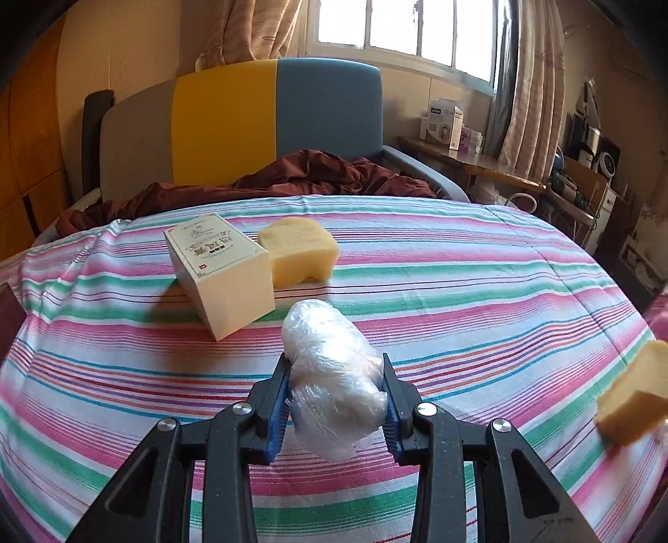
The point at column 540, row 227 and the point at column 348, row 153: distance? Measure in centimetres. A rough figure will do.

64 centimetres

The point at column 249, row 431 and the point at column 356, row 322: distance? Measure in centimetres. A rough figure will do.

12 centimetres

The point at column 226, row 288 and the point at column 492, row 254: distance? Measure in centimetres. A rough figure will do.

30 centimetres

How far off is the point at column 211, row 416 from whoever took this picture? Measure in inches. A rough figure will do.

5 inches

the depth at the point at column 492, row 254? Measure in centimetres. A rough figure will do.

27 centimetres

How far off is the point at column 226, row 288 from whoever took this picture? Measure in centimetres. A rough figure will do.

15 centimetres

